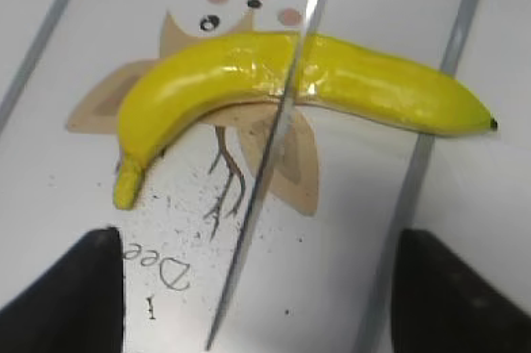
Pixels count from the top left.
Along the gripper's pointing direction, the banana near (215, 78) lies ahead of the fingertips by 0.201 metres.
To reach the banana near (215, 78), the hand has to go left.
